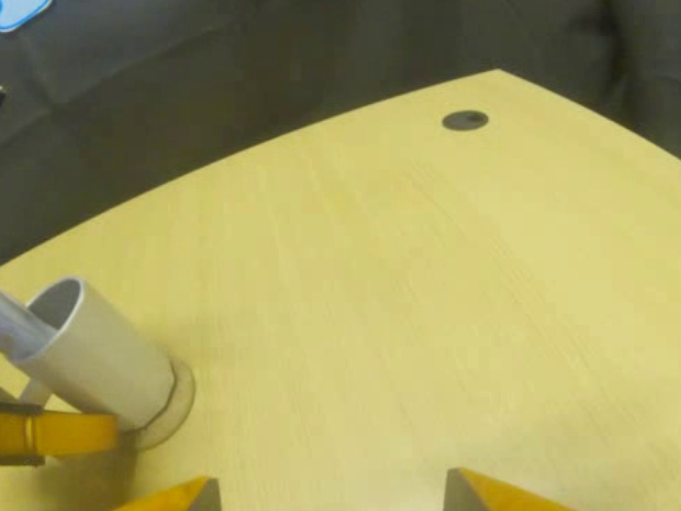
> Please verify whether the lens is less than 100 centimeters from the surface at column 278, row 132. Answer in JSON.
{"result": true}
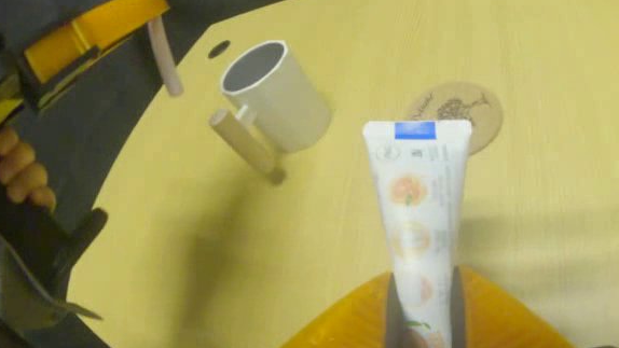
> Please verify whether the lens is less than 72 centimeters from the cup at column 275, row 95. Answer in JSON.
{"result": true}
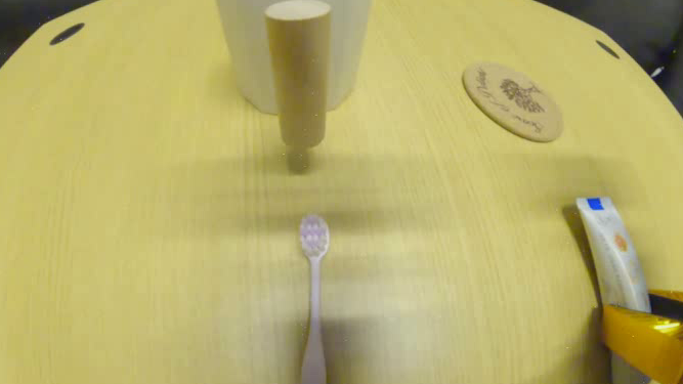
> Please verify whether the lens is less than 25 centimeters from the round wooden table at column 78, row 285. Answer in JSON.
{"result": true}
